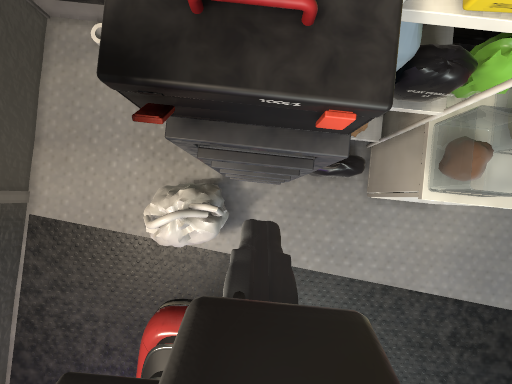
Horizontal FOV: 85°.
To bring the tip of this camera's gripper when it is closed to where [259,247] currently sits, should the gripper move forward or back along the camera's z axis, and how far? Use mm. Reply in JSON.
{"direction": "back", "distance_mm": 35}

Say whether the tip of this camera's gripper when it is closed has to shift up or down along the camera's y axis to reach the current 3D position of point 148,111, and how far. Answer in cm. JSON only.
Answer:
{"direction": "up", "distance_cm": 12.1}

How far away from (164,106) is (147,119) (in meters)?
0.042

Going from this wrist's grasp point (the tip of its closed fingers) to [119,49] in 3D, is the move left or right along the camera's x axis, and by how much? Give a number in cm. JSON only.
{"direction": "left", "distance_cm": 14.9}

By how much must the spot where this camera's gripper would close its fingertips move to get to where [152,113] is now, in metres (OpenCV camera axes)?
(-0.125, -0.117, 0.161)

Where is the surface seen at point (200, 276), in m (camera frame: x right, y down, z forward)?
(-0.246, 0.374, 1.230)

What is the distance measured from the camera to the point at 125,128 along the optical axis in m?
1.240

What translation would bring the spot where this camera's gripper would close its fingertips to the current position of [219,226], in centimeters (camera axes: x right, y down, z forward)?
(-13.7, 10.2, 85.5)

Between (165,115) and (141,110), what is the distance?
3.1 centimetres

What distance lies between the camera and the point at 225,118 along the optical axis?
1.355 ft

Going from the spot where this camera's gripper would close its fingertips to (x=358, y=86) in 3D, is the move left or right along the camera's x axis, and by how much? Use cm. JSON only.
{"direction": "right", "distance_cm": 10.8}

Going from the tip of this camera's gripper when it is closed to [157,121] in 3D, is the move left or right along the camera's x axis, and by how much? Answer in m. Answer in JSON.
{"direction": "left", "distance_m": 0.116}

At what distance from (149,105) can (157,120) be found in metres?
0.045

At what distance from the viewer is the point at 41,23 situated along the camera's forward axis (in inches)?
47.88

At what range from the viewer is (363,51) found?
29.9 cm

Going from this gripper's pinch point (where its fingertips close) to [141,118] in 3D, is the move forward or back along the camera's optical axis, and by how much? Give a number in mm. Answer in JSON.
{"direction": "forward", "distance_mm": 153}

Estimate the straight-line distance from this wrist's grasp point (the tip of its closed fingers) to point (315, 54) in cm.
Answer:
22.6

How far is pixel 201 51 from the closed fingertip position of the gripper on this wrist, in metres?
0.227

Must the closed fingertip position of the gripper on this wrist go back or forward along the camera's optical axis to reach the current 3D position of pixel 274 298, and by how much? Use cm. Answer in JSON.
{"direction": "back", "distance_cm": 7.0}

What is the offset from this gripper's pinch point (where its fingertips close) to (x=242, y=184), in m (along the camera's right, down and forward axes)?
(-0.063, -0.058, 1.072)
